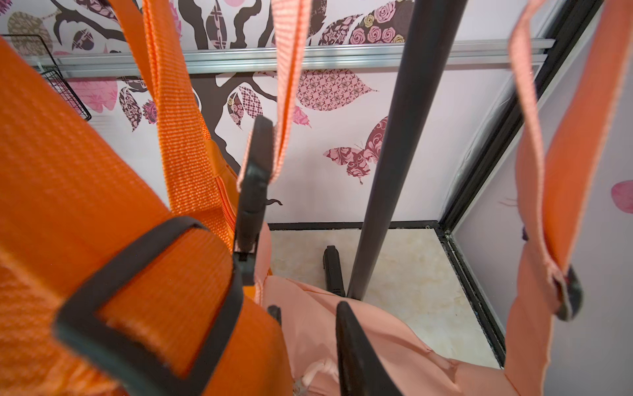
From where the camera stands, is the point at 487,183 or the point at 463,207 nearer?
the point at 487,183

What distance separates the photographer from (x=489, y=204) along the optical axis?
0.536m

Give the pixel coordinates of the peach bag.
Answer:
(394,342)

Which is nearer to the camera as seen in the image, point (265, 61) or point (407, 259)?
point (265, 61)

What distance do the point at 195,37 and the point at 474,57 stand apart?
48.6cm

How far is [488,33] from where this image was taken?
384mm

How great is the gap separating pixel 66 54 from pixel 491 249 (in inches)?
37.92

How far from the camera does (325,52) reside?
1.271ft

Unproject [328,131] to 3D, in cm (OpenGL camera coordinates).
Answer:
(4.6, 12.7, -51.2)

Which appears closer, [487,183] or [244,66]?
[244,66]

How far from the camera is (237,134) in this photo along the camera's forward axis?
1.693 feet

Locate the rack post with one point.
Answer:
[394,154]

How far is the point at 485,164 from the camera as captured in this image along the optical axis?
0.514 metres

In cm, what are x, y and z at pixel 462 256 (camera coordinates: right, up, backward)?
(42.6, -17.0, -61.2)

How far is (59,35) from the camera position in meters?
0.380

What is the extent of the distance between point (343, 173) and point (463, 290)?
1.259 ft

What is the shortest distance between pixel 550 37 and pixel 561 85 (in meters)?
0.079

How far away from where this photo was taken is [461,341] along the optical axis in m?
0.449

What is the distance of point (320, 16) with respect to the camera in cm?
36.9
